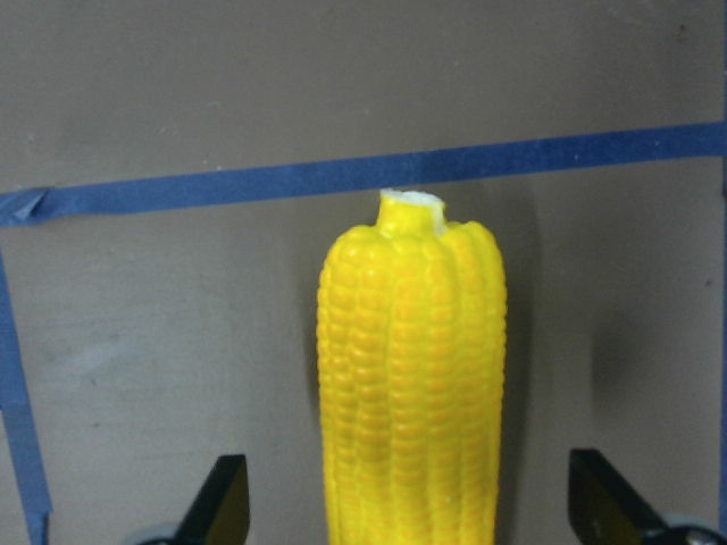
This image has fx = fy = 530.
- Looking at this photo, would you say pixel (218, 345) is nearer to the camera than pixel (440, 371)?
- Nope
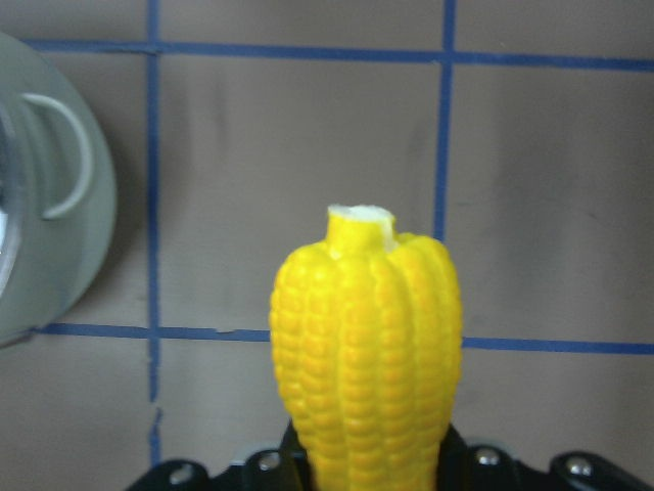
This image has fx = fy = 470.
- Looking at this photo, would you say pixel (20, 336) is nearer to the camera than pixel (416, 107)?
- Yep
